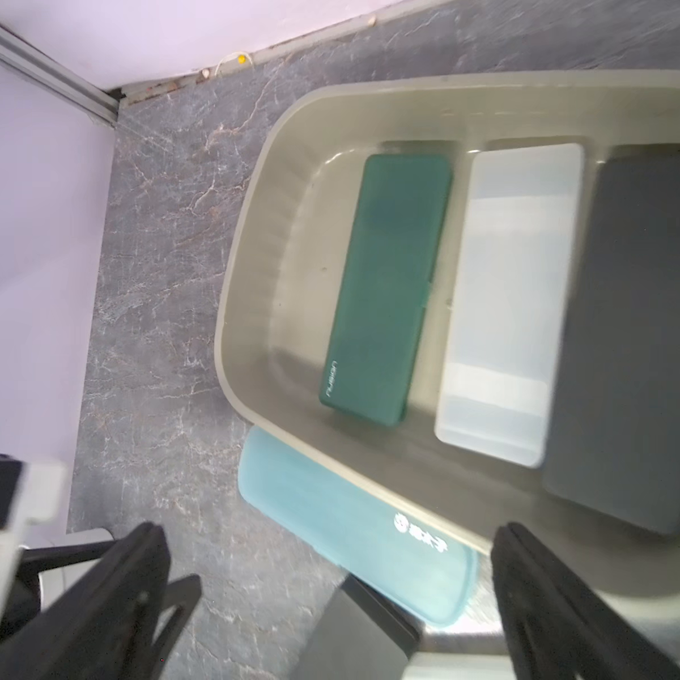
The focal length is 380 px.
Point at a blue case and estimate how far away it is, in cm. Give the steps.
Location: (392, 551)
Opposite edges: (240, 466), (470, 597)
Size in pixels = √((470 - 240)² + (597 - 466)²) = 265 px
Real size ≈ 21.0 cm
Depth = focal length × real size / size in pixels = 380 × 21.0 / 265 = 30.1 cm
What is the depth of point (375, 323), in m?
0.29
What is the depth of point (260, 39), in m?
0.42
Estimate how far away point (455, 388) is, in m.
0.26
